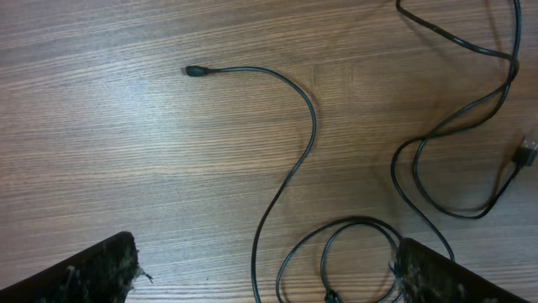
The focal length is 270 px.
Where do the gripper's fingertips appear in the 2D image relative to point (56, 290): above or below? above
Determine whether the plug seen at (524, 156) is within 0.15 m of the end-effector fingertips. no
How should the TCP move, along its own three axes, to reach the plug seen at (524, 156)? right by 0.255 m, down by 0.050 m and forward by 0.171 m
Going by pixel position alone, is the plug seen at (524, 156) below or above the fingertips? above
